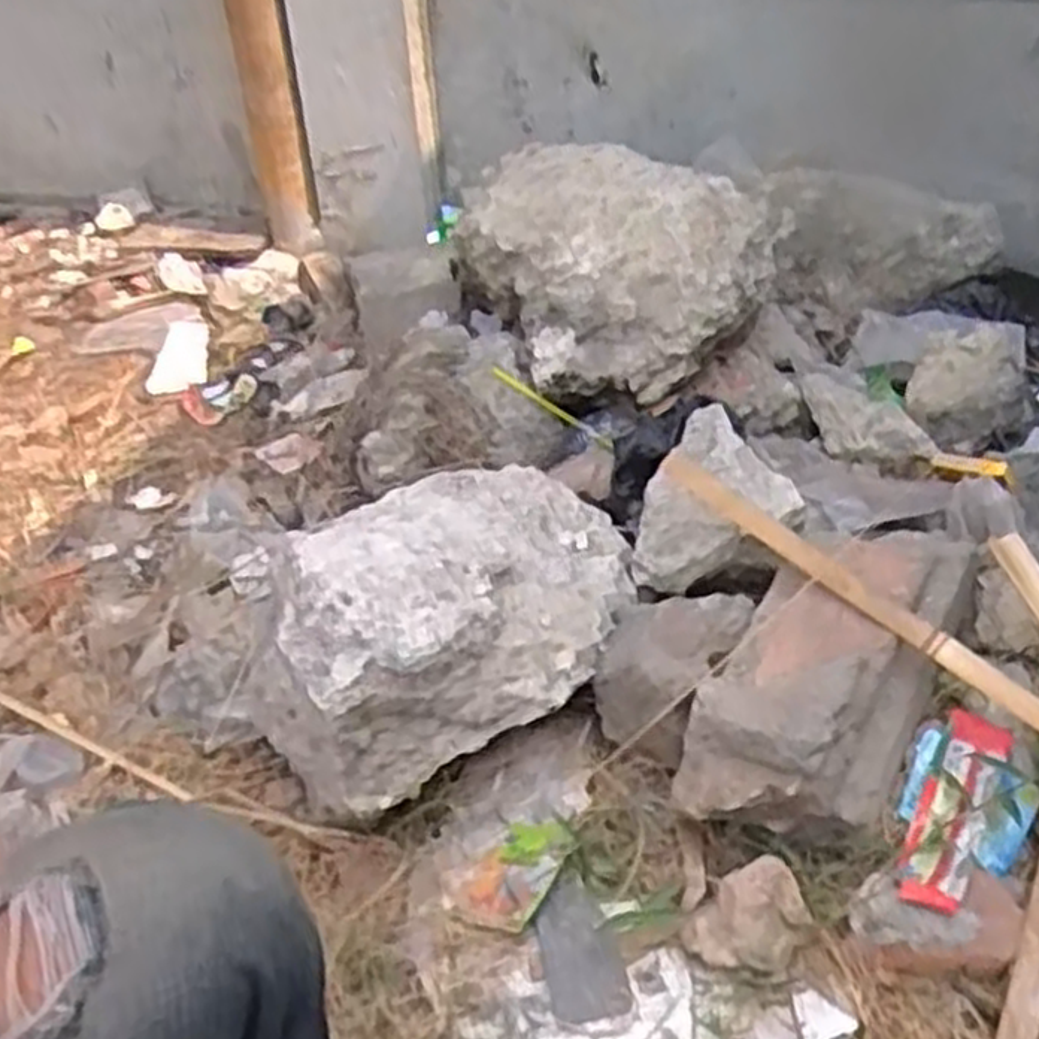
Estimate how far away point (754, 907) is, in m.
0.840
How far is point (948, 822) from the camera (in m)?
0.912
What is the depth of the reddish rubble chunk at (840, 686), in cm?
96.3
